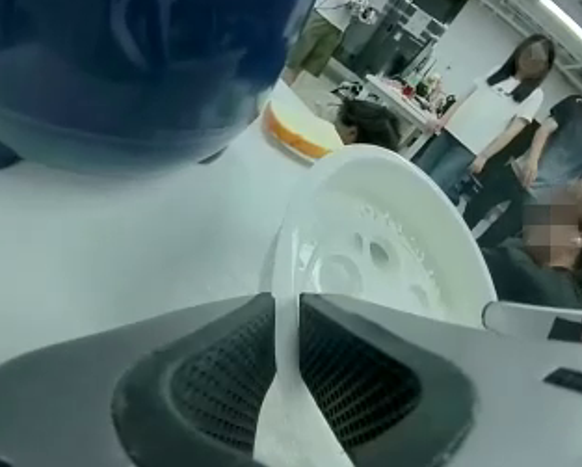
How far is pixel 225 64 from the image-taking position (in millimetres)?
132

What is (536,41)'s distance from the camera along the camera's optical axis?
0.99m

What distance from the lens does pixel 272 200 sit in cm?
28.7

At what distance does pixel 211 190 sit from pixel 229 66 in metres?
0.13

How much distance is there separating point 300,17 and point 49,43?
144 mm

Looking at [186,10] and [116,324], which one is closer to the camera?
[186,10]

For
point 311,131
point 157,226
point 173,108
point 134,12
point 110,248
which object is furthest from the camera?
point 311,131

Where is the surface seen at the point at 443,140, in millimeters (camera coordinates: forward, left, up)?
(1519, -935, 524)

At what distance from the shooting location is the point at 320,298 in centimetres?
10.8

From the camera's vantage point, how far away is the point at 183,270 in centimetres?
19.0

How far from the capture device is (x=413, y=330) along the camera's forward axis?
0.278 ft

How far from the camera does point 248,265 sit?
224 millimetres

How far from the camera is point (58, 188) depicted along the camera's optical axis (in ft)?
0.53

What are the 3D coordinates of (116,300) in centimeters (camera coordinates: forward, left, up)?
(15.4, 10.1, -4.4)

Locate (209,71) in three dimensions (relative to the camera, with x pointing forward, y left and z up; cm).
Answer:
(13.0, 4.5, 8.5)

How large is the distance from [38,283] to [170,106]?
0.13 m

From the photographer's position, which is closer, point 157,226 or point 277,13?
point 277,13

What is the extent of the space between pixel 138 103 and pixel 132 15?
0.05m

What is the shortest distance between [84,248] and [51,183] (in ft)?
0.19

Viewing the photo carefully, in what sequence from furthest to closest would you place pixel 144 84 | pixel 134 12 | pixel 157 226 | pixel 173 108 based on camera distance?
1. pixel 157 226
2. pixel 173 108
3. pixel 144 84
4. pixel 134 12

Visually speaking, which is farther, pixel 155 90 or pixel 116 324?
pixel 116 324

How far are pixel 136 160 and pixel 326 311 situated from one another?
0.14 metres

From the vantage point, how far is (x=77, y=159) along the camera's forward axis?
0.447ft
